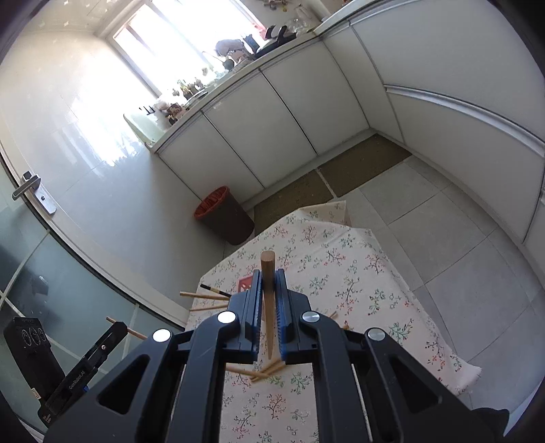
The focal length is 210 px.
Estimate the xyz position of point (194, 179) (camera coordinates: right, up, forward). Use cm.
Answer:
(-48.1, 29.3, 127.4)

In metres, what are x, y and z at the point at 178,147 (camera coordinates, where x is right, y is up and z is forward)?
(-0.545, 0.469, 1.129)

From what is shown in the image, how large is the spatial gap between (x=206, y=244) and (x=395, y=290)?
41.54 inches

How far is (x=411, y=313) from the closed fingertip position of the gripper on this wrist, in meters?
0.310

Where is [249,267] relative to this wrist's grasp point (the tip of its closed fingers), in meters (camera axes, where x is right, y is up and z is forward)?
(-0.060, -0.091, 0.498)

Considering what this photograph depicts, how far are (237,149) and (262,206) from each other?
41.6 cm

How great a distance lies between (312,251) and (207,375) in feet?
1.632

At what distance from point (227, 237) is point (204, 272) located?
10.75 inches

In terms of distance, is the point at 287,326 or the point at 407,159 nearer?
the point at 287,326

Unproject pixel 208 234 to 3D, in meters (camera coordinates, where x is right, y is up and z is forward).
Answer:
(-0.371, -0.060, 1.258)

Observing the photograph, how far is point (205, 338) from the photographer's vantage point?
6.5cm

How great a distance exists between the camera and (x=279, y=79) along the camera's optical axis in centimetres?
93.2

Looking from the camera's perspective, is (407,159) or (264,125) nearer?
(407,159)

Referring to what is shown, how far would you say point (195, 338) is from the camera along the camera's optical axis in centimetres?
6.5

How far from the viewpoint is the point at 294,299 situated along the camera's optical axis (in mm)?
91

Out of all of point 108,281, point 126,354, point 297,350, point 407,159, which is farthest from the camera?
point 407,159

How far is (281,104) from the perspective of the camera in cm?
102.5

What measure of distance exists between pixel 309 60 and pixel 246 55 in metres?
0.586

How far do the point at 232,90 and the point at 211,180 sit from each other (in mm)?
580

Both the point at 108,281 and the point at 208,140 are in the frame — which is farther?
the point at 208,140

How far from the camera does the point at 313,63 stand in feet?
2.868

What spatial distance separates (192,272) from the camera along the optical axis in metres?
0.976

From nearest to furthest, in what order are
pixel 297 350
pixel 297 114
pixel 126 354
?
pixel 297 350 < pixel 126 354 < pixel 297 114

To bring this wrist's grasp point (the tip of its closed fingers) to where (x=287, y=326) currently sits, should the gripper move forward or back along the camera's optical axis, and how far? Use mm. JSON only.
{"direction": "back", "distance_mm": 56}

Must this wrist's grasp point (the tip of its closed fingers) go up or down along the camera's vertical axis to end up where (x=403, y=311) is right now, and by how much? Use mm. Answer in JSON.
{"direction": "down", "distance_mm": 115}

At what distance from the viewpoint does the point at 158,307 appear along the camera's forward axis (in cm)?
57.6

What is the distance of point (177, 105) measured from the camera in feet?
4.664
